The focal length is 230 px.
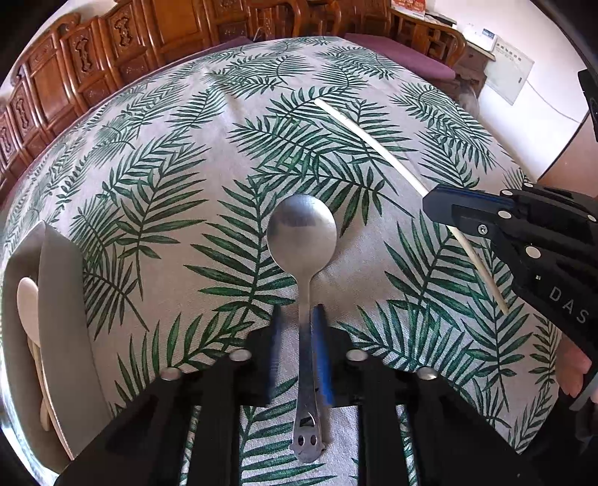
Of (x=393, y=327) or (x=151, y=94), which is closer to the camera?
(x=393, y=327)

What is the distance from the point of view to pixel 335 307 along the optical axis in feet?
0.434

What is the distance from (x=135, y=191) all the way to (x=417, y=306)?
9.75 inches

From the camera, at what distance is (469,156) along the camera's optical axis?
0.644 feet

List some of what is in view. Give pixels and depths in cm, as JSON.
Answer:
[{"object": "metal spoon", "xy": [302, 232], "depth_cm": 13.9}]

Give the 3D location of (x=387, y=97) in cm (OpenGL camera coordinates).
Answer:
(11.8, 20.9, -23.7)

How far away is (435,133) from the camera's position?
208 millimetres

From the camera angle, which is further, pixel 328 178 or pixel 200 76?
pixel 200 76

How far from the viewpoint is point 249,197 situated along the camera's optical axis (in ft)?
0.538

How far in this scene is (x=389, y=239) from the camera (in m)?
0.151

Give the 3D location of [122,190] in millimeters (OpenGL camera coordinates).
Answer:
(-175, 64, -172)

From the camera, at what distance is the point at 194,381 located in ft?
0.216

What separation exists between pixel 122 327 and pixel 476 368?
25.4 cm

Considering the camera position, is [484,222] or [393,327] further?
[393,327]

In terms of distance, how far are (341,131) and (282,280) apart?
15.7 cm

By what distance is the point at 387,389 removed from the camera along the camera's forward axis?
0.201 feet

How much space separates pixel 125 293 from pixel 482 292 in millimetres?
269

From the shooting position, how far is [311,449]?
96mm
